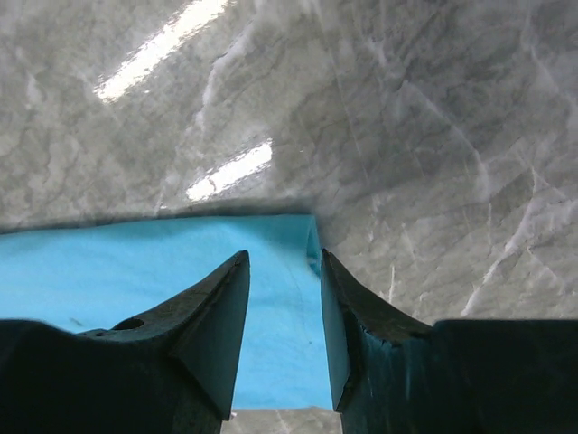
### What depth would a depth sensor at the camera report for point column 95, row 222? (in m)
about 0.195 meters

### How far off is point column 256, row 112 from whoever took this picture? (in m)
about 0.143 meters

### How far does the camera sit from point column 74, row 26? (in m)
about 0.131 meters

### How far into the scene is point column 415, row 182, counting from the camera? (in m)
about 0.153 meters

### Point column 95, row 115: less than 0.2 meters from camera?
yes

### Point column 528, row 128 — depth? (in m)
about 0.132 meters

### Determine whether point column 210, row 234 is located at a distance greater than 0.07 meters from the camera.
yes

